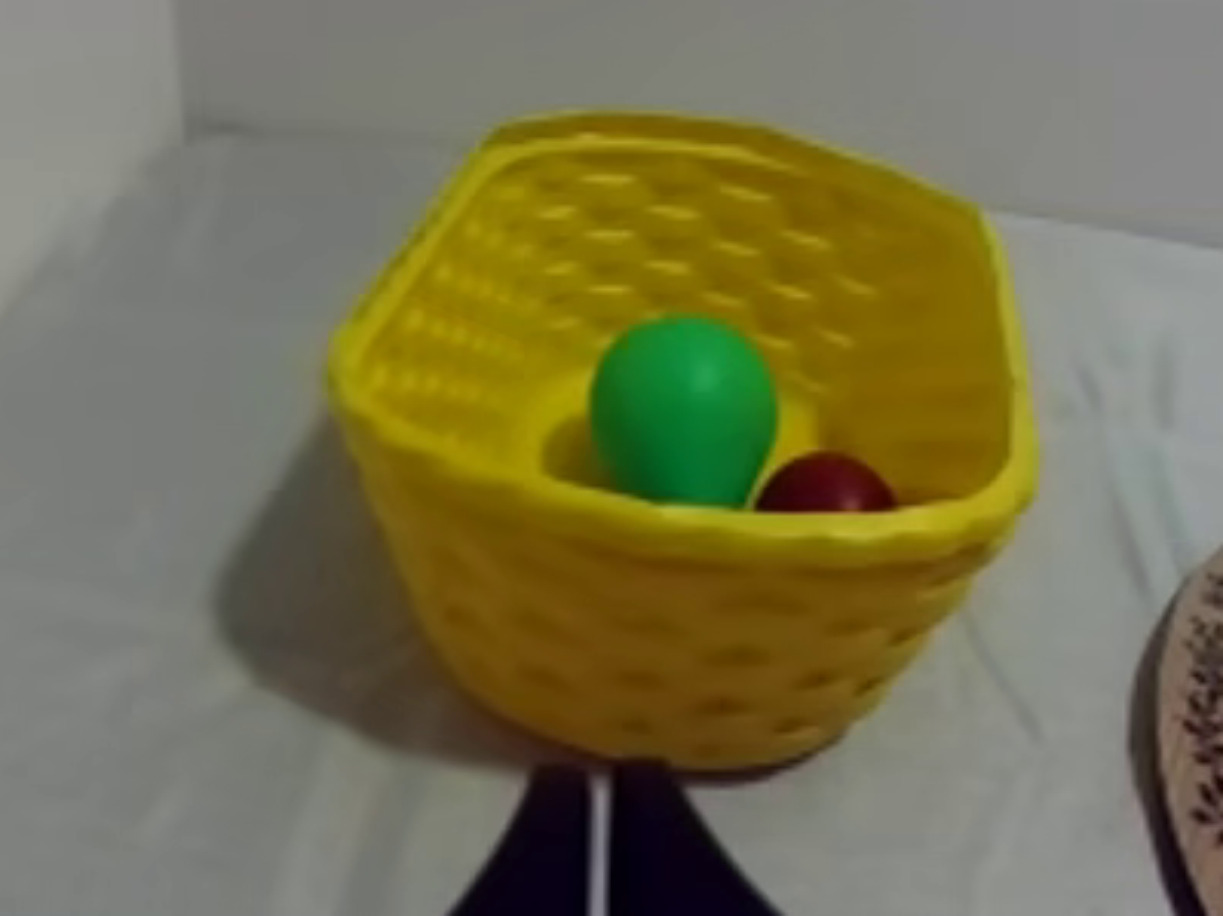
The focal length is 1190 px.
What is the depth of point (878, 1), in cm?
57.8
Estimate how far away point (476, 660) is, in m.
0.309
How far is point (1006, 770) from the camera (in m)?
0.330
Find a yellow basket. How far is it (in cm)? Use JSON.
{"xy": [685, 635], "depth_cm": 27.4}
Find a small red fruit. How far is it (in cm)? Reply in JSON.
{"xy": [826, 482], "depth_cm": 35.6}
